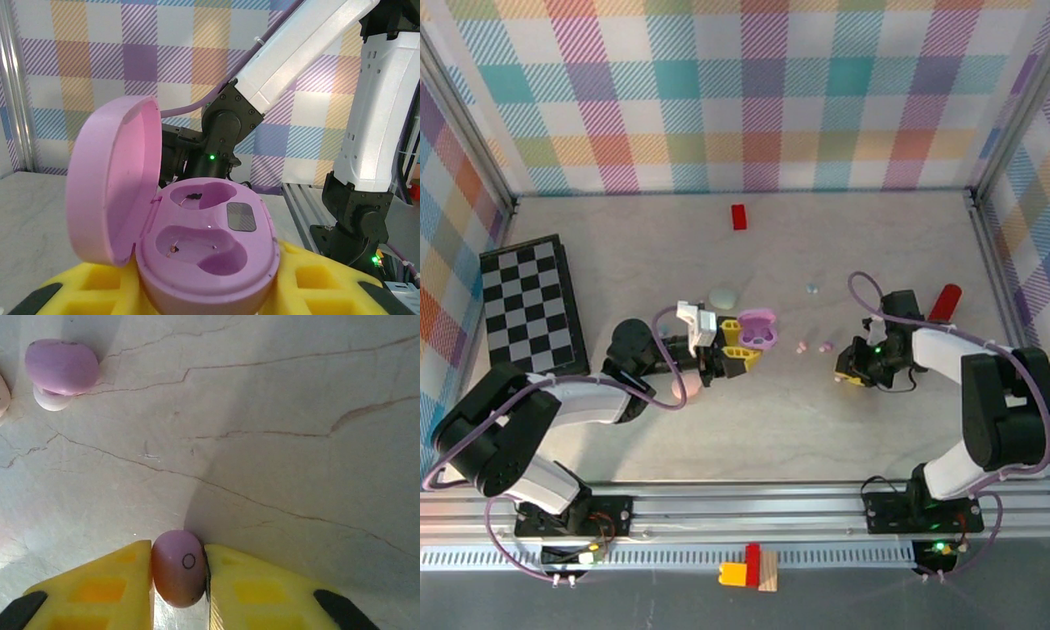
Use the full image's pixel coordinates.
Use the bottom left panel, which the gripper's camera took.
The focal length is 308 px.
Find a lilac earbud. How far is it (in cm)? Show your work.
Position in the image: (179, 566)
Opposite edges: (173, 529), (185, 606)
Size in pixels = sqrt((185 - 173)^2 + (606 - 529)^2) = 78 px
Physical size ≈ 2.1 cm
Distance from the camera = focal length * physical size / size in pixels = 308 * 2.1 / 78 = 8.3 cm
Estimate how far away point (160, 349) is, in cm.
7.6
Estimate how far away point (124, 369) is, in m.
0.084
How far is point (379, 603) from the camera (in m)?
0.070
